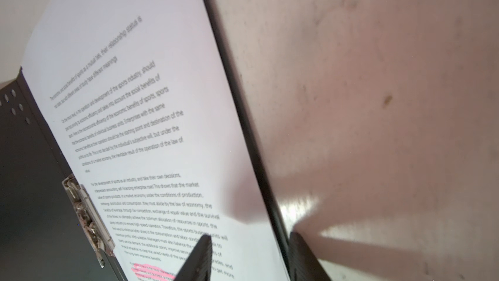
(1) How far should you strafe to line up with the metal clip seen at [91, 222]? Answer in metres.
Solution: 0.176 metres left.
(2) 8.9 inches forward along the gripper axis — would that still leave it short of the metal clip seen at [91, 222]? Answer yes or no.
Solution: No.
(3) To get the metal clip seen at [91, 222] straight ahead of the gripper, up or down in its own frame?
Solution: Down.
